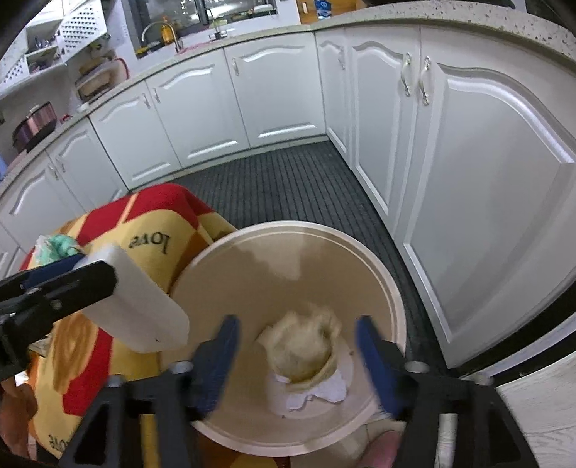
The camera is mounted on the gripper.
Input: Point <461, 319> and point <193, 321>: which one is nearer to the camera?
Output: point <193, 321>
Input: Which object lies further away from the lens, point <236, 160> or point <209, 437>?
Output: point <236, 160>
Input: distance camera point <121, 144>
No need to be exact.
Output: 1156 millimetres
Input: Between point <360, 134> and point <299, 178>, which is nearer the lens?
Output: point <360, 134>
